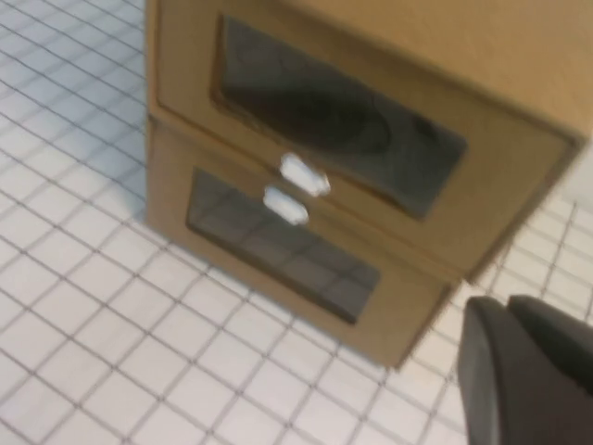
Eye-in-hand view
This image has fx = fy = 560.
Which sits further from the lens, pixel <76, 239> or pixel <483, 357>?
pixel <76, 239>
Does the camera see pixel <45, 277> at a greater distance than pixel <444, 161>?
yes
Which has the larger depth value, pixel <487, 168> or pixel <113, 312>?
pixel <113, 312>
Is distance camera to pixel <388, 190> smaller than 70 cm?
yes
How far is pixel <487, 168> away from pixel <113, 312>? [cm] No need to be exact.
about 34 cm
